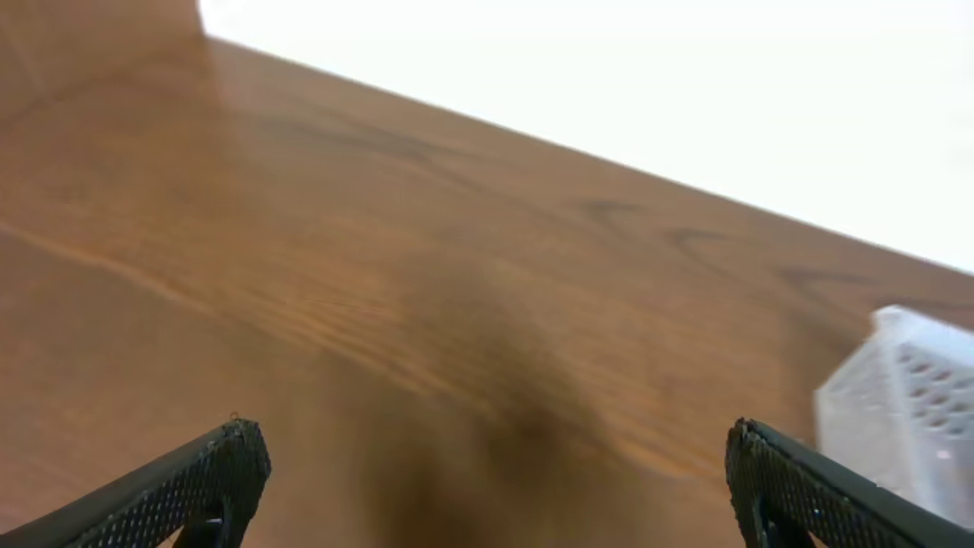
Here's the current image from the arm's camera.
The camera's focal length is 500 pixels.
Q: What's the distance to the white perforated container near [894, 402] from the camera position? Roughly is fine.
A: 27 cm
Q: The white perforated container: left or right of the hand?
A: right
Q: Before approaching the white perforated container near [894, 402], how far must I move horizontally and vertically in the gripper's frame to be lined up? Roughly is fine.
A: right by 22 cm, down by 11 cm
